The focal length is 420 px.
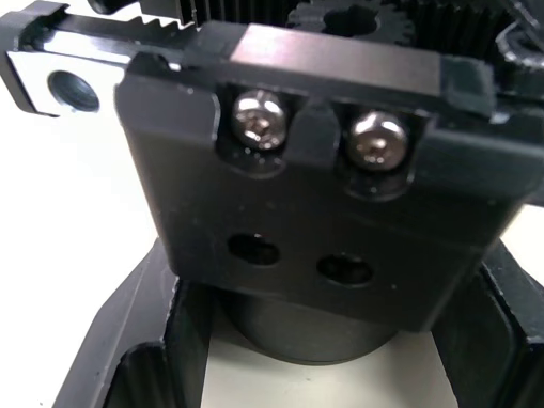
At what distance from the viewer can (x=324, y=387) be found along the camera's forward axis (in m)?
0.083

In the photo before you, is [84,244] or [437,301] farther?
[84,244]

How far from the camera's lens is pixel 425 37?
2.30 inches

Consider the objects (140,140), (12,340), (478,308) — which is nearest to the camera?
(140,140)

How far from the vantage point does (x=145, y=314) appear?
0.204ft

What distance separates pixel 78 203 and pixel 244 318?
0.056 m

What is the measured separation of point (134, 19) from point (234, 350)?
0.205 feet

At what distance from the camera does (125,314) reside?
0.063m

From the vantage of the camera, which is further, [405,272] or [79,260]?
[79,260]

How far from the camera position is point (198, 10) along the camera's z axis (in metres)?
0.061

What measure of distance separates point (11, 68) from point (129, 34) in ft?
0.054

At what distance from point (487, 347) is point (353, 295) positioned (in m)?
0.027

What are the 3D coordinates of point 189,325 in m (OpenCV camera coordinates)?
(-0.013, 0.019, 0.069)

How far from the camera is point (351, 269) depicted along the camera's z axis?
52mm

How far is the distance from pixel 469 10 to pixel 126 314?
0.064m

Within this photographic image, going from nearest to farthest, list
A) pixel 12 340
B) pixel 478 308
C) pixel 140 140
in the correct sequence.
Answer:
pixel 140 140 < pixel 478 308 < pixel 12 340

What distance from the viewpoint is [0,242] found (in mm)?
100

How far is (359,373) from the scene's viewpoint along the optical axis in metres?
0.085

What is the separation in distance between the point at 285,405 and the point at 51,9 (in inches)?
3.00

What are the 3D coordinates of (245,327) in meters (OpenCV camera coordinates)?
(-0.005, 0.024, 0.082)

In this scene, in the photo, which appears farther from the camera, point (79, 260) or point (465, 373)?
point (79, 260)

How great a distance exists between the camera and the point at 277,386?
83 mm

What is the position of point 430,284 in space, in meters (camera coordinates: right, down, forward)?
(0.019, 0.009, 0.049)
